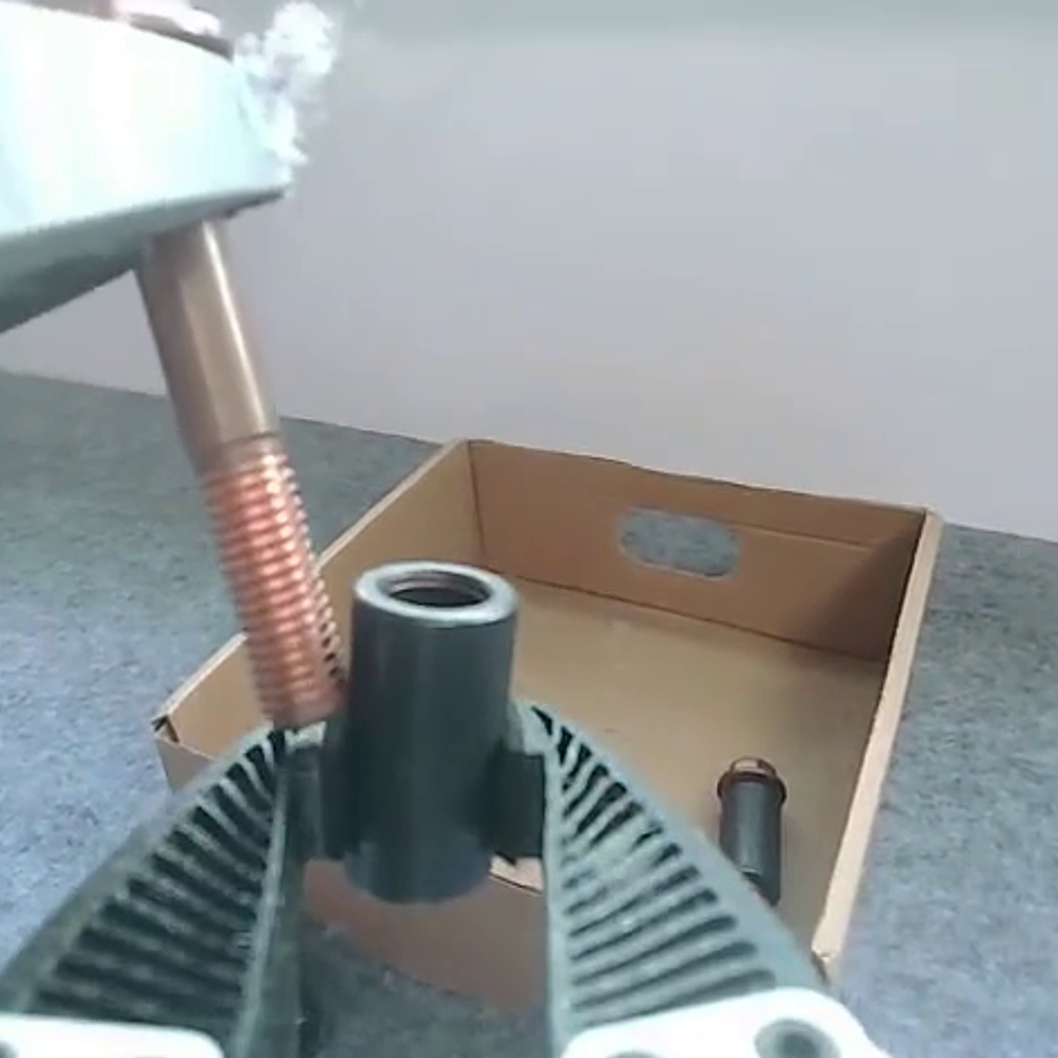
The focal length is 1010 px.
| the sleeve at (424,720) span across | 2.3 centimeters |
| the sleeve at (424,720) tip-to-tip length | 4.0 centimeters |
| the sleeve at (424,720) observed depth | 11.1 centimeters |
